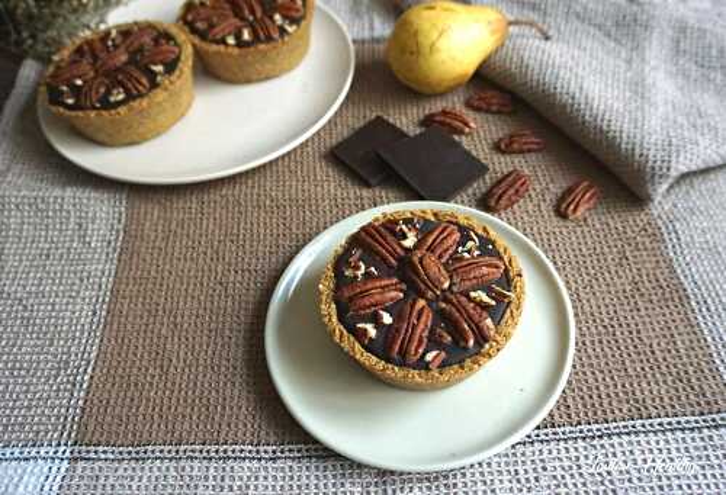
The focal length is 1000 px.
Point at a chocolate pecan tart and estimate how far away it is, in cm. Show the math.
Position in the image: (421, 296)
Endpoints: (321, 302), (523, 292)
Size in the image = √((523 − 321)² + (302 − 292)²) = 202 px
True size ≈ 10.0 cm
Distance from the camera = focal length × true size / size in the image = 1000 × 10.0 / 202 = 49.5 cm
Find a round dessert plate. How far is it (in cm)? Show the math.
Position in the image: (418, 414)
Endpoints: (267, 365), (569, 367)
Size in the image = √((569 − 267)² + (367 − 365)²) = 302 px
True size ≈ 15.3 cm
Distance from the camera = focal length × true size / size in the image = 1000 × 15.3 / 302 = 50.7 cm
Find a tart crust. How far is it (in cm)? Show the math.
Position in the image: (437, 373)
Endpoints: (336, 341), (523, 286)
Size in the image = √((523 − 336)² + (341 − 286)²) = 195 px
True size ≈ 9.4 cm
Distance from the camera = focal length × true size / size in the image = 1000 × 9.4 / 195 = 48.2 cm
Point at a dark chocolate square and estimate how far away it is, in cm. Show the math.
Position in the image: (433, 163)
Endpoints: (378, 148), (482, 174)
Size in the image = √((482 − 378)² + (174 − 148)²) = 107 px
True size ≈ 6.5 cm
Distance from the camera = focal length × true size / size in the image = 1000 × 6.5 / 107 = 60.7 cm
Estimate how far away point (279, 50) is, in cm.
64.0
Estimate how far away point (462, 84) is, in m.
0.667
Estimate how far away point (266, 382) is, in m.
0.522
